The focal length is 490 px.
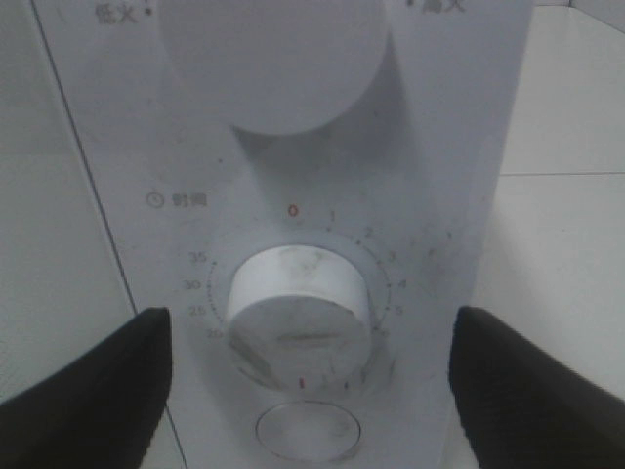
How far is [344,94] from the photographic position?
0.09m

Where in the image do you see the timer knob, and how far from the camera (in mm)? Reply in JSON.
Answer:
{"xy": [299, 297], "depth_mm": 113}

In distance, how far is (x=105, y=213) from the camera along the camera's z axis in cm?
12.1

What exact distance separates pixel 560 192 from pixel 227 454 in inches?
12.47

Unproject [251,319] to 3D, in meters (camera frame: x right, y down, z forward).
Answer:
(-0.015, 0.025, 0.117)

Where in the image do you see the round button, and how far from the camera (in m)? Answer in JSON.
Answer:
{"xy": [307, 429], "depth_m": 0.169}

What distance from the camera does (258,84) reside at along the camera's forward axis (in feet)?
0.28

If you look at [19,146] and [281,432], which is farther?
[281,432]

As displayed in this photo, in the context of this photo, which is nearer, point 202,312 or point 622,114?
point 202,312

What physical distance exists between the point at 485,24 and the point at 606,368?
0.707ft

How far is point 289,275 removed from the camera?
115mm

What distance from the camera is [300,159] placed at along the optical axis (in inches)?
4.34

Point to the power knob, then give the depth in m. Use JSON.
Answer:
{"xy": [273, 58], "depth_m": 0.083}

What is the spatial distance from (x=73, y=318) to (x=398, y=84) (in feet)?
0.37

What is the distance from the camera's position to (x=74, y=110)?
10.6 cm

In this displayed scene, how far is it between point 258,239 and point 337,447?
3.69 inches

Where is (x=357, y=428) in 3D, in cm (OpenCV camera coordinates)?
(1.6, 7.3, 16.8)

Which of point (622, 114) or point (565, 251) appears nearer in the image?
point (565, 251)

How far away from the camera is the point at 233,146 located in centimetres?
10.9

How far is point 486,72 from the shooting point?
3.92 inches
